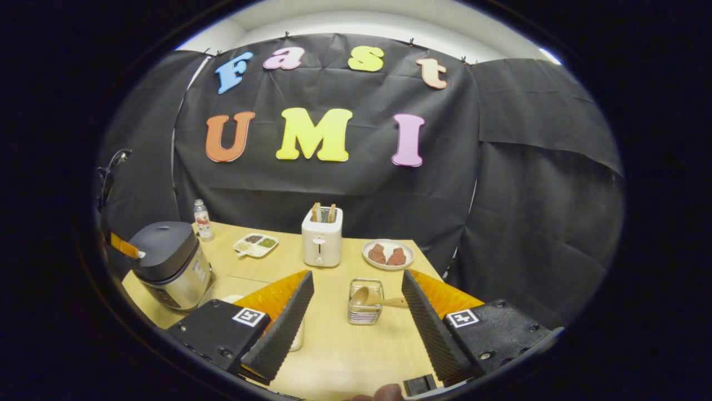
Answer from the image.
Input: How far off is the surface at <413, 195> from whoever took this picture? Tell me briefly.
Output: 91.0 cm, roughly.
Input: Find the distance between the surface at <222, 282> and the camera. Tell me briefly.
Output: The surface at <222, 282> sits about 36.9 cm away.
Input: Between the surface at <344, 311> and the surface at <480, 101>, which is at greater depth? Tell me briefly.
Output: The surface at <480, 101> is farther.
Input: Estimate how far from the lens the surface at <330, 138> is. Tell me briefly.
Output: That's 81.6 cm.
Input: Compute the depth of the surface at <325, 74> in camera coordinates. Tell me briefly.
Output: The surface at <325, 74> sits about 72.1 cm away.
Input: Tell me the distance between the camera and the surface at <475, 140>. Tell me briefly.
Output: Roughly 84.0 cm.
